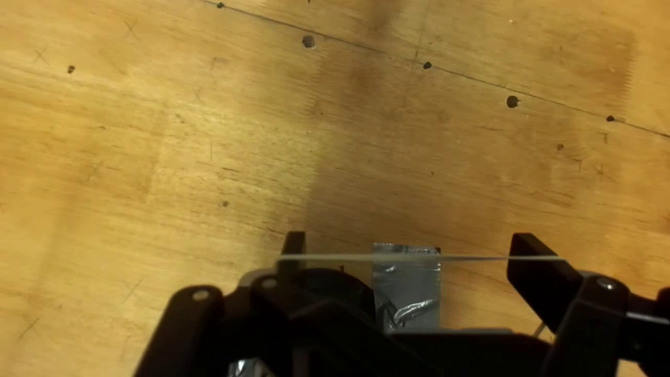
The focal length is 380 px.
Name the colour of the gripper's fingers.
The gripper's fingers are black.

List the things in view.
In view are a black two-fingered gripper, a thin pale strand between its fingers, a shiny silver-grey strip, and a wooden surface with holes and scratches.

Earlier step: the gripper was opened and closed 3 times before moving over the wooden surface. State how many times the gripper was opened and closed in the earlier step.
3 times

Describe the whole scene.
A black gripper with two open fingers reaches in from the bottom of the view over a light brown wooden surface. A thin, pale strand stretches between the fingers, and a shiny silver-grey strip is visible between them. The wood has several dark holes, scratches and a long dark line running across its upper part.

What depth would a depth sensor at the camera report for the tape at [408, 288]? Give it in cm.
That's 27.0cm.

